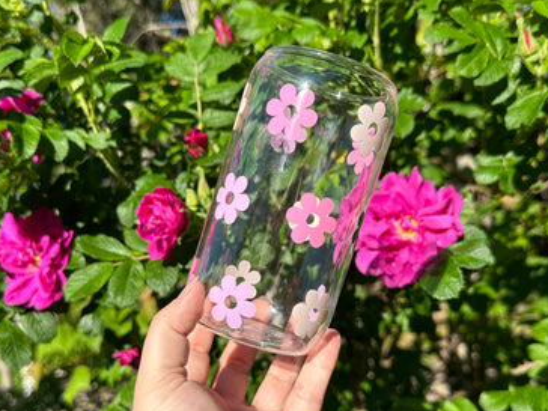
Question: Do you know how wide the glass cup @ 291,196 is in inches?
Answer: about 2.6 in

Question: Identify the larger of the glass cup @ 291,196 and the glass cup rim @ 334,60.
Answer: the glass cup

